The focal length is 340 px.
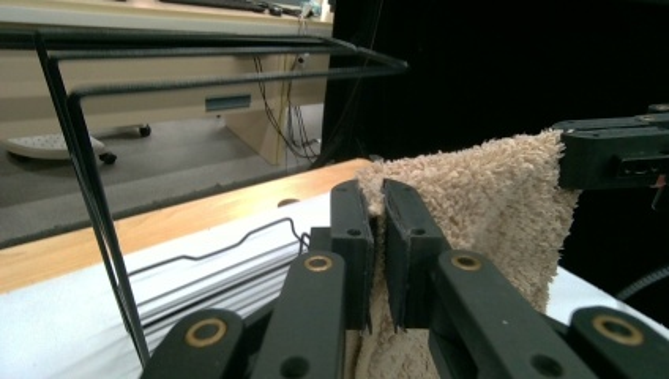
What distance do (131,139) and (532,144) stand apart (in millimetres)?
2036

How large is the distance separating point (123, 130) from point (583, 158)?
2.163 m

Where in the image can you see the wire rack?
(87, 182)

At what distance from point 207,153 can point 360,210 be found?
186.5cm

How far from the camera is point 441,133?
139.1cm

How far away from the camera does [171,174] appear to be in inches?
62.92

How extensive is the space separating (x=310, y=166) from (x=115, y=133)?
1065 millimetres

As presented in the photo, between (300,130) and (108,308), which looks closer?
(108,308)

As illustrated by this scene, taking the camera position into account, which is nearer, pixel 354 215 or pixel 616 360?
pixel 616 360

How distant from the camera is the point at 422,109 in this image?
145.0 cm

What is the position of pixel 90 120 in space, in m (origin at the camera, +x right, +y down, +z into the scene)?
(-0.858, -0.240, 1.197)

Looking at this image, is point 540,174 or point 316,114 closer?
point 540,174

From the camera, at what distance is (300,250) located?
423mm

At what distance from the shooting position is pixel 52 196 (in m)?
1.343

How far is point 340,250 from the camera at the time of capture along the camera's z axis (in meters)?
0.078

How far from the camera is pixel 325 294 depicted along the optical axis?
0.199 ft

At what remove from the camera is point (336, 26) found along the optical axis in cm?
133.1

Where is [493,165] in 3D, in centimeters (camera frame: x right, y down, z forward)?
(5.8, -0.9, 12.4)
